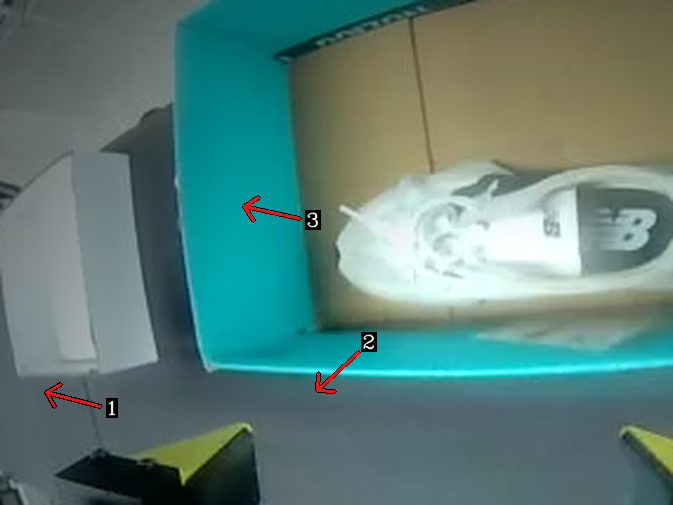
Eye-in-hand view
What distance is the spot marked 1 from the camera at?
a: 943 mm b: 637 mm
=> a: 943 mm
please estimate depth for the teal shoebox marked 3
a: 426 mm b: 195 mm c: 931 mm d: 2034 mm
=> a: 426 mm
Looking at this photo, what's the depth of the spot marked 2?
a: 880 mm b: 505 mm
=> b: 505 mm
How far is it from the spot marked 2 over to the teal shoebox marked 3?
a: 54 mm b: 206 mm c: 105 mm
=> b: 206 mm
